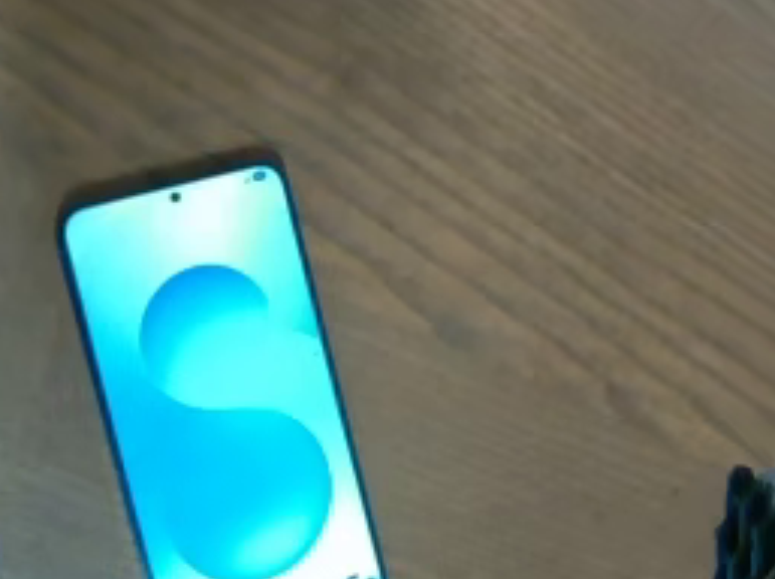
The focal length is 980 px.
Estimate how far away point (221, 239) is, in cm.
30.9
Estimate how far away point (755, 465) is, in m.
0.405
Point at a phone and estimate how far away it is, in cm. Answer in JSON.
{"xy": [182, 251], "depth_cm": 30.3}
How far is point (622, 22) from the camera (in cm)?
39.5
